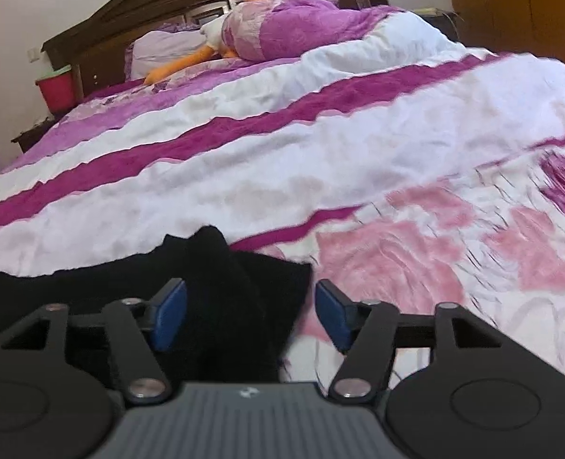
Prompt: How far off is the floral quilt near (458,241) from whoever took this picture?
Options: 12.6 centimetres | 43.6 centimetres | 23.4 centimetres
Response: 23.4 centimetres

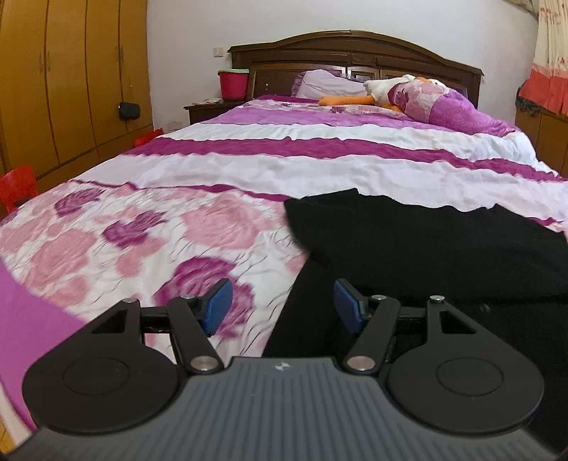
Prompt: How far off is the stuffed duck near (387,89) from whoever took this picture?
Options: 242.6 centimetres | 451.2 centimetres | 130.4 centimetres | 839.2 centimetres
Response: 130.4 centimetres

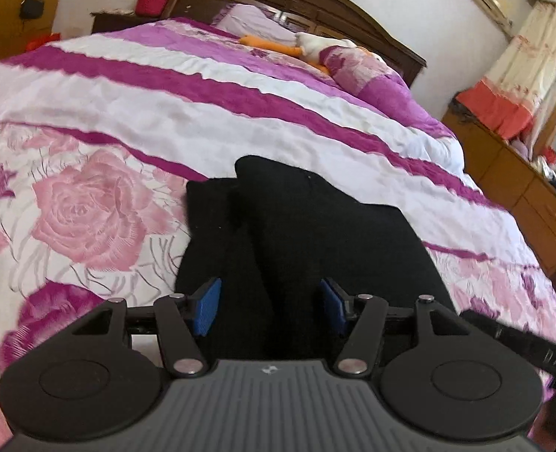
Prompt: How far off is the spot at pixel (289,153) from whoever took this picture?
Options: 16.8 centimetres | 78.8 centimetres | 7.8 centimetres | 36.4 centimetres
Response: 36.4 centimetres

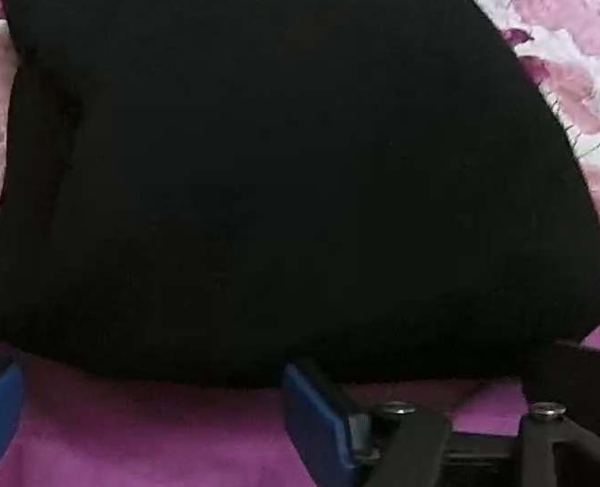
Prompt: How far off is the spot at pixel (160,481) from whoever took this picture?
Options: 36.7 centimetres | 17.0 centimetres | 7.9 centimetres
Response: 17.0 centimetres

